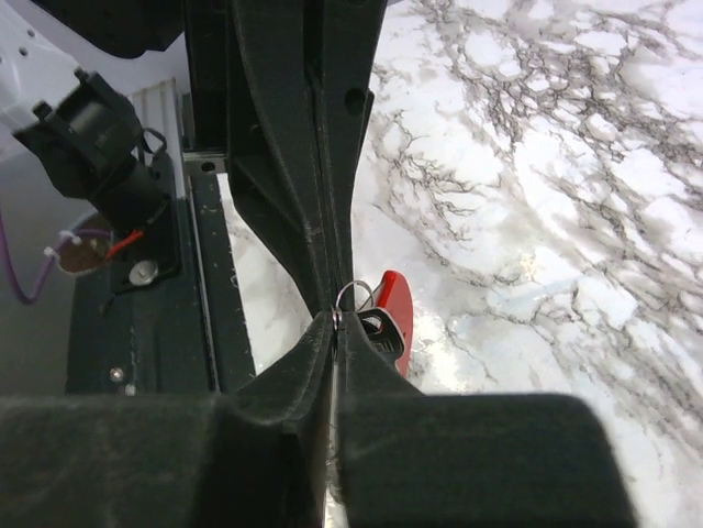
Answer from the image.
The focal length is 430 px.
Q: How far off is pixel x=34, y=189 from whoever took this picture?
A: Roughly 55.1cm from the viewpoint.
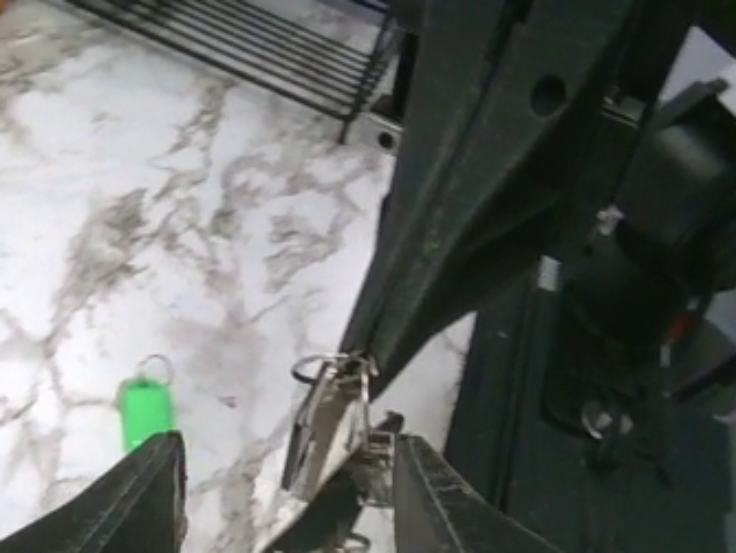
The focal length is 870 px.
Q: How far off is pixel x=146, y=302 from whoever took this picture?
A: Roughly 44.1cm from the viewpoint.
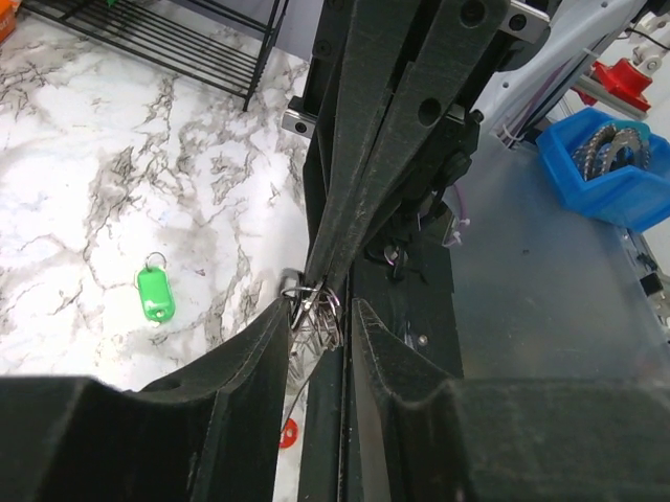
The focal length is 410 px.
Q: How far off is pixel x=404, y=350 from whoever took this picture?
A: Roughly 9.6cm from the viewpoint.
